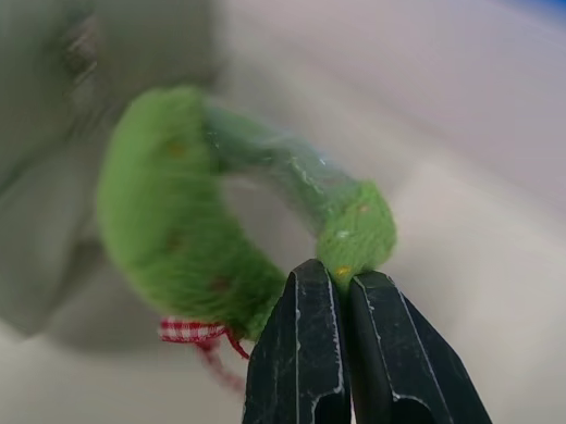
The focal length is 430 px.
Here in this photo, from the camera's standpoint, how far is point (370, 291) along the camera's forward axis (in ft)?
0.26

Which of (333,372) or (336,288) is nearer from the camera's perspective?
(333,372)

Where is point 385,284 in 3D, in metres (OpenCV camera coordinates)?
(0.020, 0.014, 0.081)

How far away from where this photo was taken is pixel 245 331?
103mm

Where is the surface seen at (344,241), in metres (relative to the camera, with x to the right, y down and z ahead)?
(0.013, 0.006, 0.090)

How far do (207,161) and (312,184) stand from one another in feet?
0.08

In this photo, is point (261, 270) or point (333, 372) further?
point (261, 270)

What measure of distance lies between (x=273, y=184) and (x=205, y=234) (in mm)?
21

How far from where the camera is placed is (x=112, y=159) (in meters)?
0.10

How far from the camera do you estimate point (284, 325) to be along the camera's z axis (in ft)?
0.23

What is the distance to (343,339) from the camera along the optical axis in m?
0.07

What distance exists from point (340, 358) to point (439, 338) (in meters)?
0.02

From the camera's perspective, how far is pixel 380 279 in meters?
0.08

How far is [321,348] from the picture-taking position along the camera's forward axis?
0.06 metres

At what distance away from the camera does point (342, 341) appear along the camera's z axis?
65 mm

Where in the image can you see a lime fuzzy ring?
(207, 212)
